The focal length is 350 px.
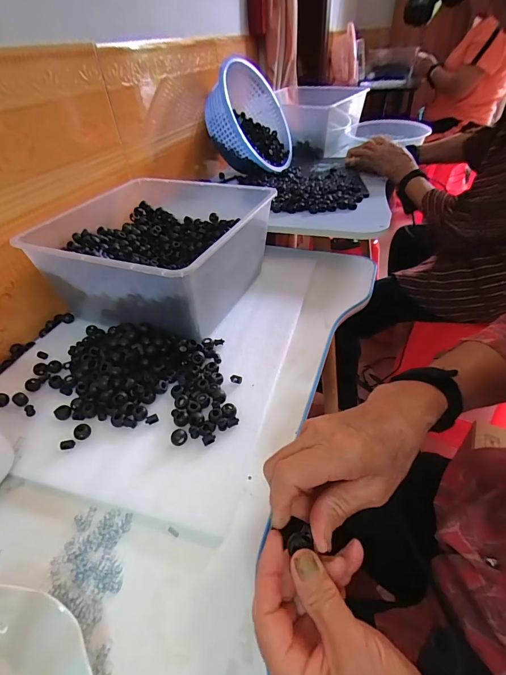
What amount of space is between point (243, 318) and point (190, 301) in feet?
0.41

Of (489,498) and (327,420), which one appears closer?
(327,420)

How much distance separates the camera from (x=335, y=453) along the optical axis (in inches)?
9.20

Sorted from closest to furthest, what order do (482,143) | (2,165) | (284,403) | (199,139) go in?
1. (284,403)
2. (2,165)
3. (482,143)
4. (199,139)

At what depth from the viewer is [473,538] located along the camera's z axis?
316mm

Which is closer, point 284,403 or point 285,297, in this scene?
point 284,403

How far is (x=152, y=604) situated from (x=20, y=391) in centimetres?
30.5

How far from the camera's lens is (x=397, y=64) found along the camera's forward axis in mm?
2214

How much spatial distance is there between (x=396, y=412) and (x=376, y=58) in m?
2.60

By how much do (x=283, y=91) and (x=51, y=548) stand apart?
136.6cm

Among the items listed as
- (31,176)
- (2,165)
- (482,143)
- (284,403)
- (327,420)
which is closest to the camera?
(327,420)

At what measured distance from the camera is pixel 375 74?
212.1 centimetres

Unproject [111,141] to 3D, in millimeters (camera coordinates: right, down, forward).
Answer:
(-263, -365, 653)

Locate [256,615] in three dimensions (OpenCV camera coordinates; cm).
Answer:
(0.2, 17.5, 22.1)

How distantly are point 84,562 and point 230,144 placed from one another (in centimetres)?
88.8

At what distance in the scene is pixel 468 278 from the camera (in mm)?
734

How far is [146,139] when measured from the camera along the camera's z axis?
812 millimetres

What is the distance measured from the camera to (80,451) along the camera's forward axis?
0.39 m

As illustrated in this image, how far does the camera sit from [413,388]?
0.30m

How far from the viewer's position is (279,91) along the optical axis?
45.52 inches

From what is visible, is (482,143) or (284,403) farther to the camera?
(482,143)

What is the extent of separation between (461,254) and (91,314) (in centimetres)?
72.6

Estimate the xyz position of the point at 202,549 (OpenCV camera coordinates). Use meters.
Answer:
(-0.045, 0.189, 0.312)
